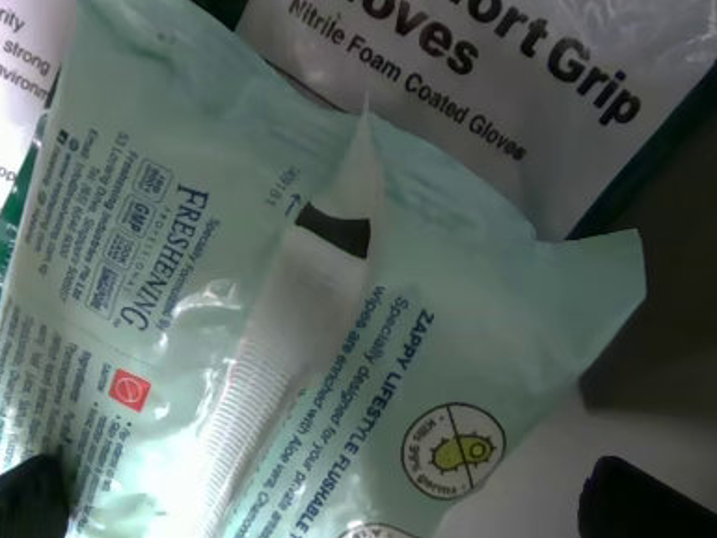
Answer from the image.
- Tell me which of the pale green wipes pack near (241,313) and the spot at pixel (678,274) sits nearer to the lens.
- the pale green wipes pack near (241,313)
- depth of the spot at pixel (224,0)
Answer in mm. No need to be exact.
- 83 millimeters
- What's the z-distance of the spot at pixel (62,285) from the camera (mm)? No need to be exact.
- 78 millimeters
